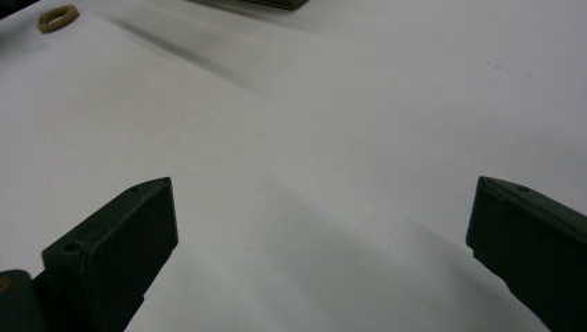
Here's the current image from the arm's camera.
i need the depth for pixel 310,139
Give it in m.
0.164 m
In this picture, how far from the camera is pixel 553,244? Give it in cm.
6.4 cm
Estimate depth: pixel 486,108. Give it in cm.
14.8 cm
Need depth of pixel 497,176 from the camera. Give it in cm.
12.6 cm
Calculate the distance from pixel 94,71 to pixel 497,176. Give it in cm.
32.7 cm
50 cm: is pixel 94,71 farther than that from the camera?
Nope
